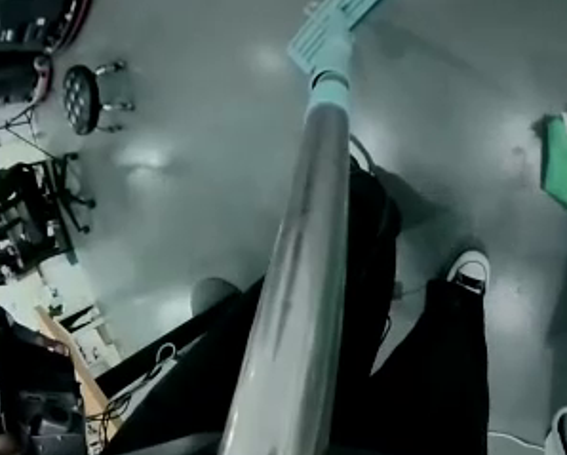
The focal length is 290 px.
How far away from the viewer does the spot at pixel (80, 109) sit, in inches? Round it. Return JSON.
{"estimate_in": 46}

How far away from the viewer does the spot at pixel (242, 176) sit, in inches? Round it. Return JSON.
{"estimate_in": 42}

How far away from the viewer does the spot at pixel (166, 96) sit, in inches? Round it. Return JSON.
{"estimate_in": 46}

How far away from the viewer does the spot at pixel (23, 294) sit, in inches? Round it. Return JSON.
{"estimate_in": 226}

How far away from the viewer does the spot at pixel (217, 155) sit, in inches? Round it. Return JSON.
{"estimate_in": 43}

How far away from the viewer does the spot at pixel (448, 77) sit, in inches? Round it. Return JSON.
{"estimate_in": 25}

